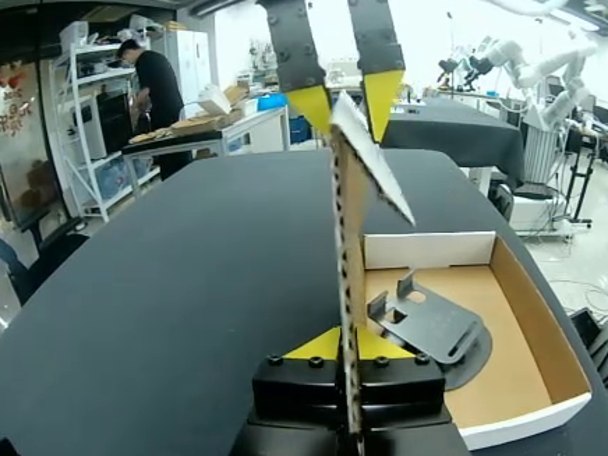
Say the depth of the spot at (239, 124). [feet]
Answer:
roughly 4.8 ft
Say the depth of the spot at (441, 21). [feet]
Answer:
roughly 10.8 ft
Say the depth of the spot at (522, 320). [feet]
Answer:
roughly 0.6 ft
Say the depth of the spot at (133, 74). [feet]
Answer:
roughly 8.7 ft
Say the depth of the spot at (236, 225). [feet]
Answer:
roughly 1.4 ft
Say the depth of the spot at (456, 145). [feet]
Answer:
roughly 3.4 ft
